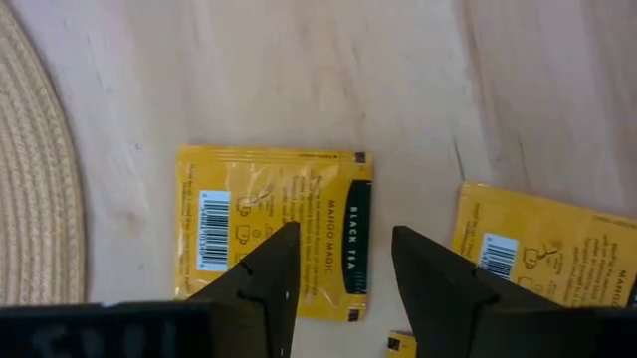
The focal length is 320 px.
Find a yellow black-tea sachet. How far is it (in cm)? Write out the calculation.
Location: (269, 224)
Edges: (176, 229), (368, 237)
Span in the image = √((368 - 176)² + (237 - 229)²) = 192 px
Physical span ≈ 7.4 cm
Distance = focal length × physical span / span in the image = 320 × 7.4 / 192 = 12.3 cm
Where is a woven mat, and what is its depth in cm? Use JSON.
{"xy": [36, 179], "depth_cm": 13.0}
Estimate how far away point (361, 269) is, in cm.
12.1
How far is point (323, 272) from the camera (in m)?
0.120
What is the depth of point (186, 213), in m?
0.125
